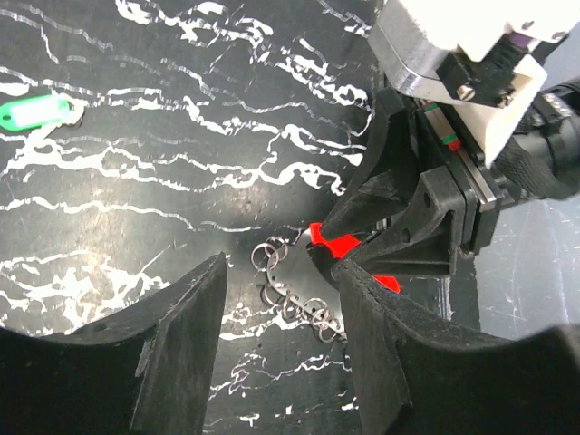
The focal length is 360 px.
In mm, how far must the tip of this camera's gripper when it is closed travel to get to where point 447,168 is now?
91

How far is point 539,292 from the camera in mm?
455

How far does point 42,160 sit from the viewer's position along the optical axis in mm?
269

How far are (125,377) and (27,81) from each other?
1.020 feet

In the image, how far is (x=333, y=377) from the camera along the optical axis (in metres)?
0.322

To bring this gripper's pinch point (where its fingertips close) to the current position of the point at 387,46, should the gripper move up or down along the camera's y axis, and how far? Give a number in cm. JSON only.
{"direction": "up", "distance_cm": 8.7}

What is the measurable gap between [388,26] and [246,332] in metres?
0.247

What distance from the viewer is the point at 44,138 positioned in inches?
10.76

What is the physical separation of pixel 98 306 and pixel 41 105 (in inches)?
6.41

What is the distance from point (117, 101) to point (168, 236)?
123mm

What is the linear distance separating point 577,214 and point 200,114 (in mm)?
555

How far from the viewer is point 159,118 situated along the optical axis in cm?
31.1

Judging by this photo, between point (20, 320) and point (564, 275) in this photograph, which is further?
point (564, 275)

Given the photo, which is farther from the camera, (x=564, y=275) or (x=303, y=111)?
(x=564, y=275)

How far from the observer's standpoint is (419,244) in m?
0.215

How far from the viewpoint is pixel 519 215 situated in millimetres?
470

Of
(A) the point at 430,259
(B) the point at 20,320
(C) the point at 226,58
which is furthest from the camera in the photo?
(C) the point at 226,58

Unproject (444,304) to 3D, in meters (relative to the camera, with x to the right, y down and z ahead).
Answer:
(0.176, 0.092, 0.386)

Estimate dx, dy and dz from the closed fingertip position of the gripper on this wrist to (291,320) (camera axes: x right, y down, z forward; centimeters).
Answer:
(0.9, 7.1, 16.9)

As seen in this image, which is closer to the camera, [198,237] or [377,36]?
[377,36]

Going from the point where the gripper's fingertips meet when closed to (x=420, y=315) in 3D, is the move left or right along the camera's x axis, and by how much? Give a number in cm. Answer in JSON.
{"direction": "right", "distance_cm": 3.5}

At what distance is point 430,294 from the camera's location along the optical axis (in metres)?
0.385

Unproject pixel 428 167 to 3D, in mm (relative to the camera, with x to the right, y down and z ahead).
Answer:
(82, -30, 200)

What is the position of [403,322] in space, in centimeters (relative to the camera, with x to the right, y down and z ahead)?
(2.7, 2.3, 8.0)

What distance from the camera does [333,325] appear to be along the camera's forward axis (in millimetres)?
333

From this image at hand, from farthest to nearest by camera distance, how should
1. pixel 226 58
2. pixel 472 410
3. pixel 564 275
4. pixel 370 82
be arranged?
pixel 564 275, pixel 370 82, pixel 226 58, pixel 472 410

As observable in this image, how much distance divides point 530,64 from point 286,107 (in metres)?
0.260
